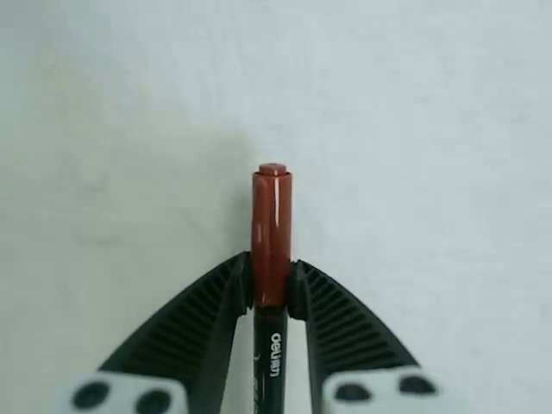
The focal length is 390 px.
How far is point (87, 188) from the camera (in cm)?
15.1
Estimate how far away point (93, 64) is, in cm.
13.8
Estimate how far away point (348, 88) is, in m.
0.14
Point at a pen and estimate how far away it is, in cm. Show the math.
Pixel: (271, 223)
Endpoints: (253, 288), (284, 289)
Size in pixels = √((284 - 253)² + (289 - 288)²) = 31 px
True size ≈ 1.0 cm
Distance = focal length · true size / size in pixels = 390 · 1.0 / 31 = 12.6 cm
